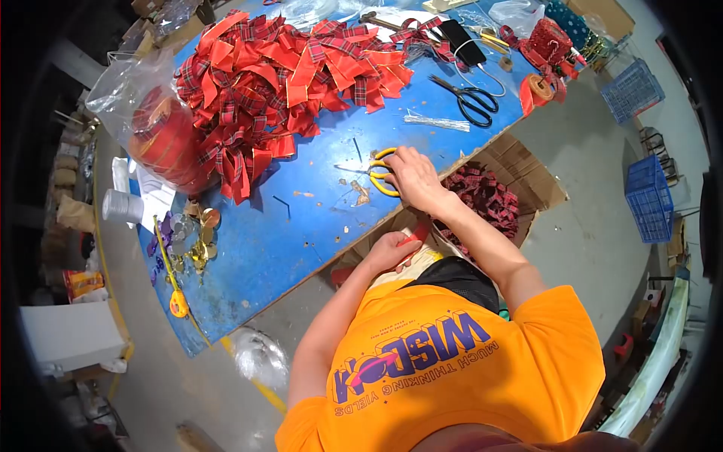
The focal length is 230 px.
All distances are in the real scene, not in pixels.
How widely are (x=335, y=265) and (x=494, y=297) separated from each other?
422 mm

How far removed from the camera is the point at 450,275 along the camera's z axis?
1.506ft

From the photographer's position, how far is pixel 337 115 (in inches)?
19.04

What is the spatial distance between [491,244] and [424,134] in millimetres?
272

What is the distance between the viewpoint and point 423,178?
0.39 meters

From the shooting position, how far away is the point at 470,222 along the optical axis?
37.3 centimetres

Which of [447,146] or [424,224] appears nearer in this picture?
[447,146]

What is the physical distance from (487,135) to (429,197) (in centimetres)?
25.3

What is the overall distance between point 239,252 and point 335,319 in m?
0.26

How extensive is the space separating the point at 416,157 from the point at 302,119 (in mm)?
272

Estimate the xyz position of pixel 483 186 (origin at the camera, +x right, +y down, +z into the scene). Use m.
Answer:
(0.574, -0.185, 1.020)

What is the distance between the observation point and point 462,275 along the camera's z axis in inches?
18.05

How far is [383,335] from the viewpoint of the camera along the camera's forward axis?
253 mm

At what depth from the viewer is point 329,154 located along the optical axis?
0.48 metres

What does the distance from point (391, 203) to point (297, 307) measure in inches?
35.77

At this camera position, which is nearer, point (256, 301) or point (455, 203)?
point (455, 203)

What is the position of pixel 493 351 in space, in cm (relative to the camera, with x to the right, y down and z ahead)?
(13.3, 13.2, 18.7)

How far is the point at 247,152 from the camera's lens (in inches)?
16.78

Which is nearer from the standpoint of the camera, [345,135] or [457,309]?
[457,309]

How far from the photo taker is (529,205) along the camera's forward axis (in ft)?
2.95

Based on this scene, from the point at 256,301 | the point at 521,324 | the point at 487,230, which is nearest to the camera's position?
the point at 521,324

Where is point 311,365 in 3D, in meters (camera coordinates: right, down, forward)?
(-0.085, 0.222, 0.310)

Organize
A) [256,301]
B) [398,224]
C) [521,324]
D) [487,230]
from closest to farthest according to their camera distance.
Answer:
1. [521,324]
2. [487,230]
3. [256,301]
4. [398,224]
